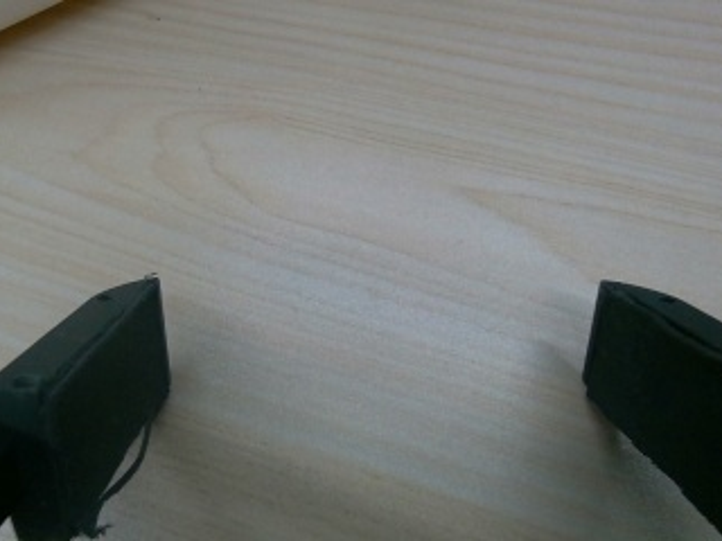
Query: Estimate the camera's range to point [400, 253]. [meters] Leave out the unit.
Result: 0.114
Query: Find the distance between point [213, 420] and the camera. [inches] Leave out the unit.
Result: 3.7
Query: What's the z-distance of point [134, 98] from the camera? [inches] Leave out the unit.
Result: 5.3
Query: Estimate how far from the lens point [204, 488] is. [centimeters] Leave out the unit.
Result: 8.8
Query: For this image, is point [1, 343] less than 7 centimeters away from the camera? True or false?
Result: False
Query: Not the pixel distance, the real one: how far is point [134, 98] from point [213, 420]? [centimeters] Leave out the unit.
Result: 9.6
